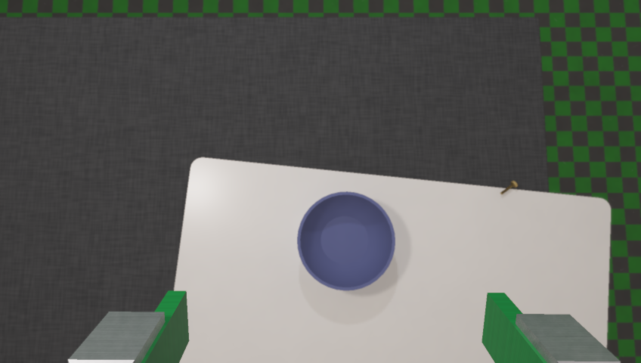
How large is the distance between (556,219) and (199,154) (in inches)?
14.57

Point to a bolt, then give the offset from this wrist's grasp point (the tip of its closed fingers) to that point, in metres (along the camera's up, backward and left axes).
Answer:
(509, 187), offset (0.041, -0.300, -0.185)

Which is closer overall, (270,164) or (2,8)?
(270,164)

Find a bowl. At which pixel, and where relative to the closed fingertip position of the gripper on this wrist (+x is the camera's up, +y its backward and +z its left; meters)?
[346, 240], offset (-0.013, -0.294, -0.020)

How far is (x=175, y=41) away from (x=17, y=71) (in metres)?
0.169

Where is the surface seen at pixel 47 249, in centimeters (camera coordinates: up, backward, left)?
(-6.8, -45.7, 27.5)

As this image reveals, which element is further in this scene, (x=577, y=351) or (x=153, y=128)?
(x=153, y=128)

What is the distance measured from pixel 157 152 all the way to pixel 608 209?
1.524ft

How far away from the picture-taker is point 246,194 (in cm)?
46.2

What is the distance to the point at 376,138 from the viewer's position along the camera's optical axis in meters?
0.470

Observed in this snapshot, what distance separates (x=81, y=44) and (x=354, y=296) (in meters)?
0.387

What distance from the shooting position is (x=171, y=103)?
474mm

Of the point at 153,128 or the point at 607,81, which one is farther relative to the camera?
the point at 607,81

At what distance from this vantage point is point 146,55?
1.573 feet

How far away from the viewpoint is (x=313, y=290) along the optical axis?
451 mm

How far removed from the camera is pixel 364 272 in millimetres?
437

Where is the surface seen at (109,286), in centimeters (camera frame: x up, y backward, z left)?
(-10.5, -45.3, 21.0)

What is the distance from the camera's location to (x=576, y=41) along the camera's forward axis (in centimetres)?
111.1

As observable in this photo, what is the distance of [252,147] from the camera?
469 millimetres
